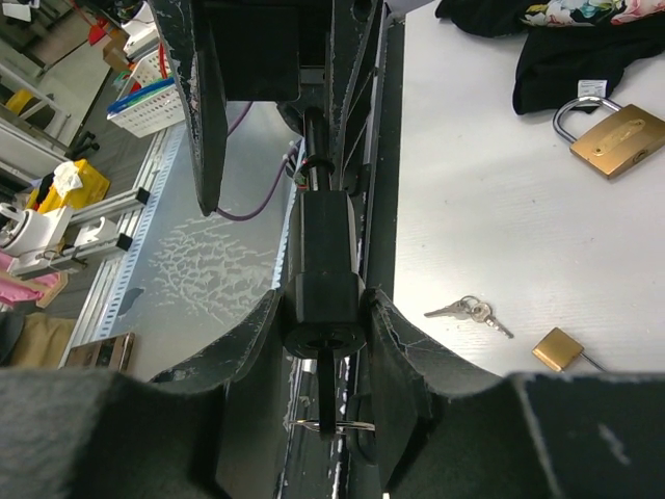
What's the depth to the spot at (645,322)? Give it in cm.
31.3 cm
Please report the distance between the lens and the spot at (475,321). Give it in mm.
381 mm
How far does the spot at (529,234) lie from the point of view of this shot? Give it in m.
0.392 m
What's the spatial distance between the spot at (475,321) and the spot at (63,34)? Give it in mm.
5770 mm
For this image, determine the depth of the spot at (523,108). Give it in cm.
44.3 cm
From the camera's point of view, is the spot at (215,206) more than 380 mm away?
No
